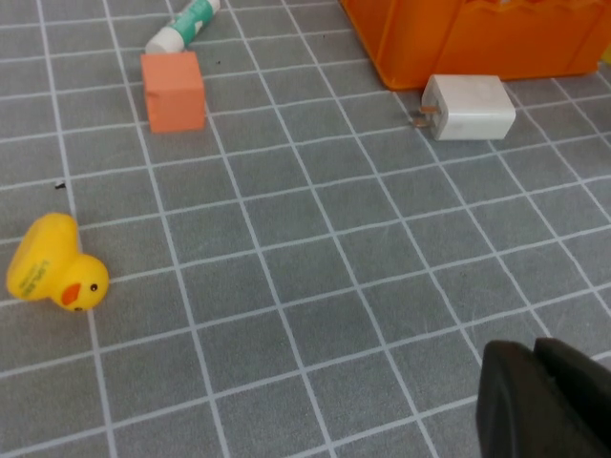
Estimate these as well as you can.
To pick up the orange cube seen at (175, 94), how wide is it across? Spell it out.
thirty-six millimetres
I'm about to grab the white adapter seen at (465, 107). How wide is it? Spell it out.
sixty-six millimetres
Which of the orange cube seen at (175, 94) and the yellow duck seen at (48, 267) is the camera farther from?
the orange cube
